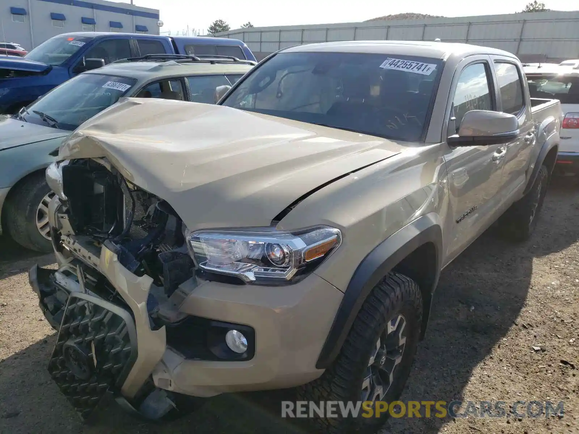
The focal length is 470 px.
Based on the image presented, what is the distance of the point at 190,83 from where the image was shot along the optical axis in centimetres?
531

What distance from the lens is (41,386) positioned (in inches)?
103

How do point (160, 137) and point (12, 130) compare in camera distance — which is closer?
point (160, 137)

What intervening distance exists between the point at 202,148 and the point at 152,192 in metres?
0.42

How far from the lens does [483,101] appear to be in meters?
3.41

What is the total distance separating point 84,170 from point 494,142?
2.22 meters

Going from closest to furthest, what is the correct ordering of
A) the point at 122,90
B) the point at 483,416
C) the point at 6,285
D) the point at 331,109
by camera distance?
1. the point at 483,416
2. the point at 331,109
3. the point at 6,285
4. the point at 122,90

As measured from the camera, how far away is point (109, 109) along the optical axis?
2.86 metres

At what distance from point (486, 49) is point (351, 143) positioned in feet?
6.33

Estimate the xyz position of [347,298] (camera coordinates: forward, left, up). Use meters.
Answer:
(1.83, -0.23, -0.32)

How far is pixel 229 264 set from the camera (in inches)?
69.7

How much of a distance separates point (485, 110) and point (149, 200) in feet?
8.03

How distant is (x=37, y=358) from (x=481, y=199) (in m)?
3.05

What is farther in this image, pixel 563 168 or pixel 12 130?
pixel 563 168

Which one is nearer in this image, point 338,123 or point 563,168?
point 338,123

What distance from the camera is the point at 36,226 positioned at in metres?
4.08

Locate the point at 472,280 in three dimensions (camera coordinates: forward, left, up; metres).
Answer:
(4.16, -1.62, -0.57)

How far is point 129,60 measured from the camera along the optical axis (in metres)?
6.27

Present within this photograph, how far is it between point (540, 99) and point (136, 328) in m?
5.13

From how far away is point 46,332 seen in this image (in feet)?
10.2

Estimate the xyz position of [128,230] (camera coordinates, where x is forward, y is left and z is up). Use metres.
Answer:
(2.16, 0.74, -0.06)

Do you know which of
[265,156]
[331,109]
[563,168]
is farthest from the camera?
[563,168]

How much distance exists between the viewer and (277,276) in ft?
5.71
